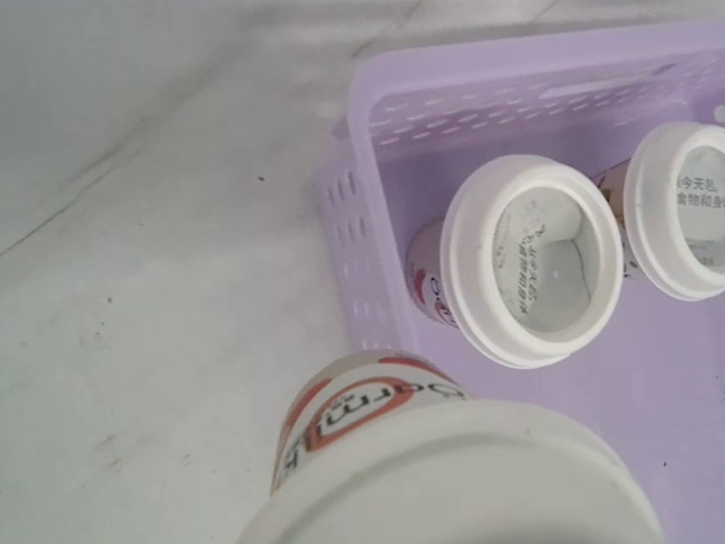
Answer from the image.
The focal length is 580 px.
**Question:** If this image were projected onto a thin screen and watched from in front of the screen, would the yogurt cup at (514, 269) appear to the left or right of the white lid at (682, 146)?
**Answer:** Left

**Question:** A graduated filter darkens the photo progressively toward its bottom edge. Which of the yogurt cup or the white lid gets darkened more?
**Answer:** The yogurt cup

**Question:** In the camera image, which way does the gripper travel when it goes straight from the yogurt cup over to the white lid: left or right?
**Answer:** Right

